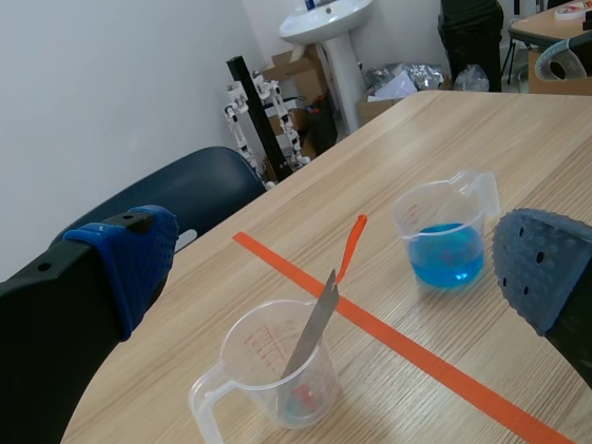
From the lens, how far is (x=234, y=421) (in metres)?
0.395

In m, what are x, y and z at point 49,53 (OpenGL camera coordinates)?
(-0.810, 0.554, -1.359)

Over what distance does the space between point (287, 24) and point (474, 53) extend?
1.001 metres

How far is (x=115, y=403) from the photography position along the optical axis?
46.5cm

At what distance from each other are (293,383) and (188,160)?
62.4 centimetres

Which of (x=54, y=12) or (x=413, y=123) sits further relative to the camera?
(x=54, y=12)

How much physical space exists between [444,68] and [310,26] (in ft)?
2.741

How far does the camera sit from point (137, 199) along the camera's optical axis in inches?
31.69

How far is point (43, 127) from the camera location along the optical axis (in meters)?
1.365

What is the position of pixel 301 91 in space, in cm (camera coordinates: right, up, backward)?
(3.2, 79.3, -253.2)

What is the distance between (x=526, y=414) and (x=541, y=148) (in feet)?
1.358

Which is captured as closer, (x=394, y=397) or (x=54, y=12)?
(x=394, y=397)

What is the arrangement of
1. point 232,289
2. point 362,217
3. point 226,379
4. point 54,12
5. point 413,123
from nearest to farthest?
1. point 362,217
2. point 226,379
3. point 232,289
4. point 413,123
5. point 54,12

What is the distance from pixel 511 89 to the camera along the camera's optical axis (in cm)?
229.4

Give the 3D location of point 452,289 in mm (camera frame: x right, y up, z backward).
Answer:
(166, -72, -439)

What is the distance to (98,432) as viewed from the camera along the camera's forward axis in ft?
1.435

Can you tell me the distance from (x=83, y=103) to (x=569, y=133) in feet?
4.771

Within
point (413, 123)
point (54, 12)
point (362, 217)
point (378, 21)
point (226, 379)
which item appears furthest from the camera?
point (378, 21)

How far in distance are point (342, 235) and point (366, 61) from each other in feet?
7.105

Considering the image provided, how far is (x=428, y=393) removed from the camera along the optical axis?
353 millimetres

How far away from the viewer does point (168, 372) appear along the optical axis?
18.83 inches

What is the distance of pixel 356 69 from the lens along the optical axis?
93.82 inches

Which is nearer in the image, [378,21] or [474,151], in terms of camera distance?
[474,151]
